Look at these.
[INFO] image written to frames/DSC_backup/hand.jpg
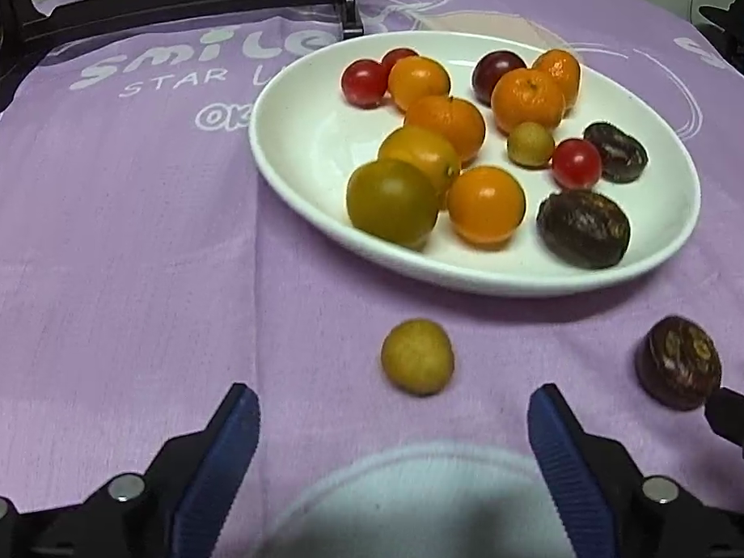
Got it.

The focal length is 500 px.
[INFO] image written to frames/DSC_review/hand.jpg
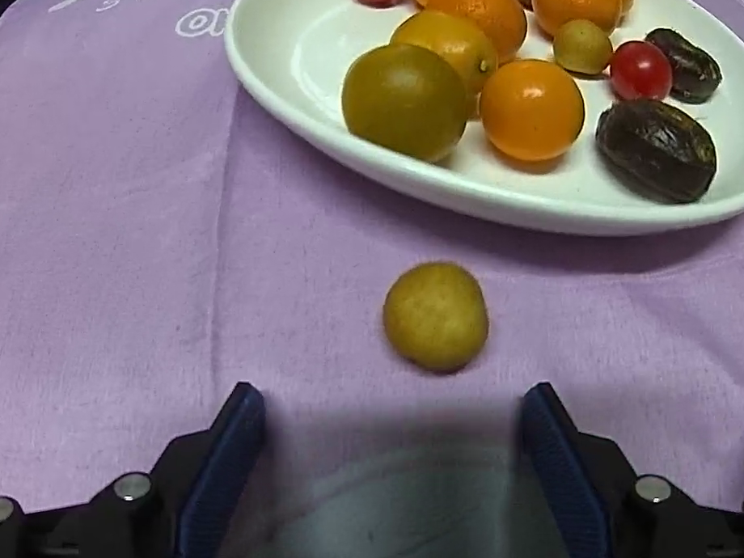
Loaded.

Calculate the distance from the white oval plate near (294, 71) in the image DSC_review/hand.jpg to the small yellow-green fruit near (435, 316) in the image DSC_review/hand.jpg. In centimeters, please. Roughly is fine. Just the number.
13
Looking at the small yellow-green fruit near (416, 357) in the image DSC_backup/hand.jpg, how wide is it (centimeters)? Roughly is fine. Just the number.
3
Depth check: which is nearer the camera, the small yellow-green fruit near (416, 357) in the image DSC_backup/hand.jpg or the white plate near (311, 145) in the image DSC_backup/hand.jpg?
small yellow-green fruit
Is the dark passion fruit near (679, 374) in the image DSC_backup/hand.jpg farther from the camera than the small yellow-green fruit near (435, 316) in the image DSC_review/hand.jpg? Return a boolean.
True
